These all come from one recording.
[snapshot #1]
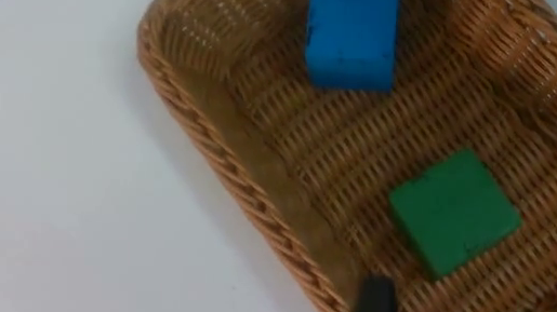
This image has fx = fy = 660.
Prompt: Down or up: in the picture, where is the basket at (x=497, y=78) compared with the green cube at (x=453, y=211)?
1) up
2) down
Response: 1)

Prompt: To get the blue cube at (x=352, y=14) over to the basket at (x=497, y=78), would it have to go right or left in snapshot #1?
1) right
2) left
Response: 1)

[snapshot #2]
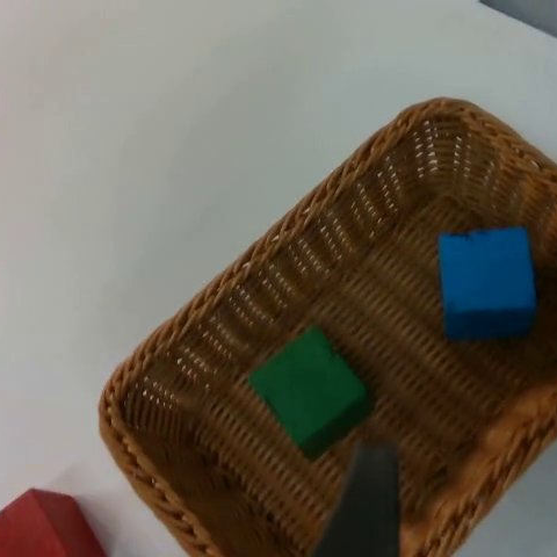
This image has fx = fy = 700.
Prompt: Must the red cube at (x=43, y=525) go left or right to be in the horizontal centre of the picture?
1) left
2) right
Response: 2)

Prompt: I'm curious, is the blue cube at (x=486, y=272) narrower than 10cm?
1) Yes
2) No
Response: 1)

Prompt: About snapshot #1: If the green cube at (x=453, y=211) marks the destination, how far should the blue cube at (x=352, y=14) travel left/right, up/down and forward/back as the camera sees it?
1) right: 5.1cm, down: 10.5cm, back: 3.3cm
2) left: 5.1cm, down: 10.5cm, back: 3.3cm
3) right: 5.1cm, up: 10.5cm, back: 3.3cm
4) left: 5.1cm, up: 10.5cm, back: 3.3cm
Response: 1)

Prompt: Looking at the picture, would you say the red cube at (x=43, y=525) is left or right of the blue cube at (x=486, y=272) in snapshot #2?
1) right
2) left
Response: 2)

